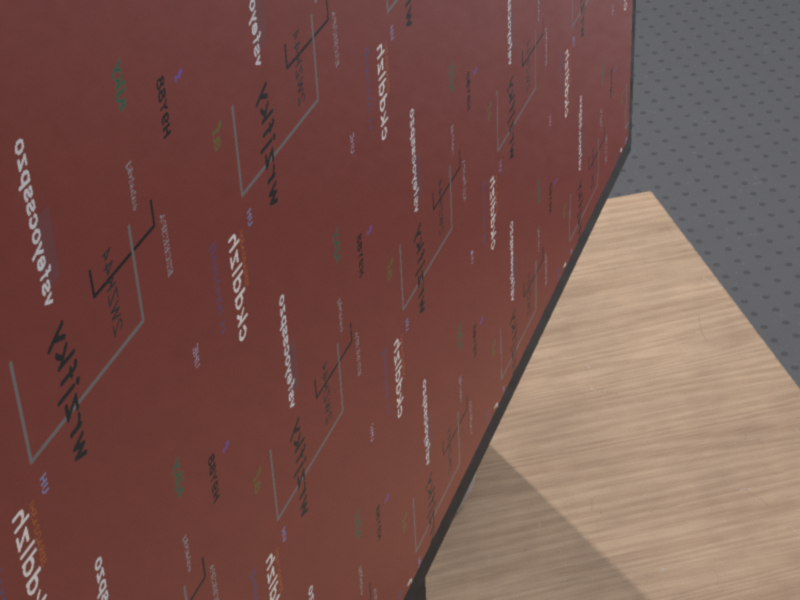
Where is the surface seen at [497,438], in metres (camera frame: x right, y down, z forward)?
(0.049, 0.070, 0.906)

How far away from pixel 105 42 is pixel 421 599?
355mm

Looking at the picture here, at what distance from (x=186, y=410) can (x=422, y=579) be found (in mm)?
230

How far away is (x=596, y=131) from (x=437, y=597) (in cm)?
22.3

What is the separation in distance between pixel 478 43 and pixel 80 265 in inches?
10.12

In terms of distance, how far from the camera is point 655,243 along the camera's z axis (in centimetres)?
104.6

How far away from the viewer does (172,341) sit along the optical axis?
0.383 metres

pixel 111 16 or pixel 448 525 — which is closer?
pixel 111 16

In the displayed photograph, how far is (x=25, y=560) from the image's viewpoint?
33.6 cm

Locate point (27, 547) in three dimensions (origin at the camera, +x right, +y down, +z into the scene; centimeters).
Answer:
(-7.0, 4.6, 33.6)

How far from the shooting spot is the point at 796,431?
90.0 centimetres

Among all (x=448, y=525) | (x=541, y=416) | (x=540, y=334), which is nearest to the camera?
(x=448, y=525)

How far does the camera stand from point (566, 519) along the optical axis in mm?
854

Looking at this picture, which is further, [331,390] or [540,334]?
[540,334]

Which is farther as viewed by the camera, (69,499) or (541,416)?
(541,416)

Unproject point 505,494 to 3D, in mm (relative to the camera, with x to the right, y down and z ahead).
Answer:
(51, 94, 870)

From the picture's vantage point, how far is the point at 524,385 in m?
0.940

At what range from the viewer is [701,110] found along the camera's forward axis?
3015 mm

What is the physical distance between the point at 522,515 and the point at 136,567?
0.489m

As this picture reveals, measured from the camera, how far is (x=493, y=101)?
597 millimetres

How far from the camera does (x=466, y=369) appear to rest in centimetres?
61.7

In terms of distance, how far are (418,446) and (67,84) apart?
0.903ft

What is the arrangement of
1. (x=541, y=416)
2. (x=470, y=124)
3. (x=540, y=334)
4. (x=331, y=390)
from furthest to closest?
(x=541, y=416)
(x=540, y=334)
(x=470, y=124)
(x=331, y=390)
